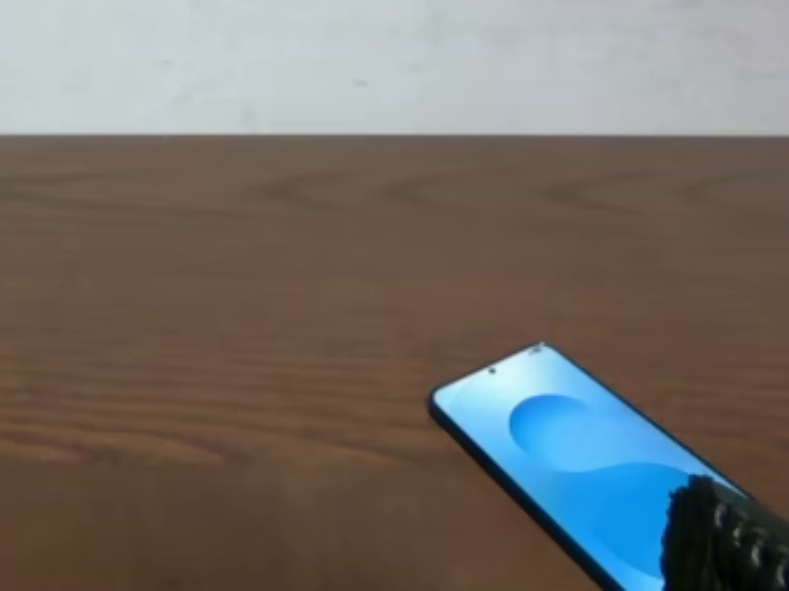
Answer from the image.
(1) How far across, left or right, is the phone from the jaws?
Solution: right 109 millimetres
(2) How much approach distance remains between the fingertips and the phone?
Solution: 167 millimetres
